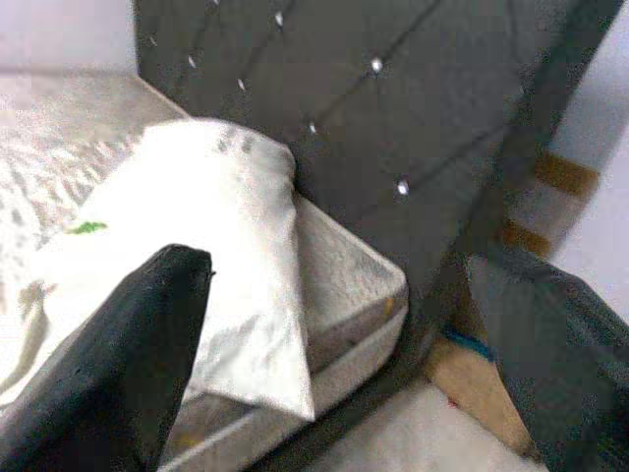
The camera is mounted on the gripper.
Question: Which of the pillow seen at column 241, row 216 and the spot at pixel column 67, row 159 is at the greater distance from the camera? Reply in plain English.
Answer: The farther one is the spot at pixel column 67, row 159.

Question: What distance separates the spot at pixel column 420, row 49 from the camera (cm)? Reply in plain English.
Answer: That's 63.2 centimetres.

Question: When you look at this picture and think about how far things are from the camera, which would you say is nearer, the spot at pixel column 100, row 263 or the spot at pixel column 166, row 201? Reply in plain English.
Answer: The spot at pixel column 100, row 263, I think.

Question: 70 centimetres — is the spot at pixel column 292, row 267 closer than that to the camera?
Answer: yes

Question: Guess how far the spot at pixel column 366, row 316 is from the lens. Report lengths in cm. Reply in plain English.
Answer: Around 65.1 centimetres.

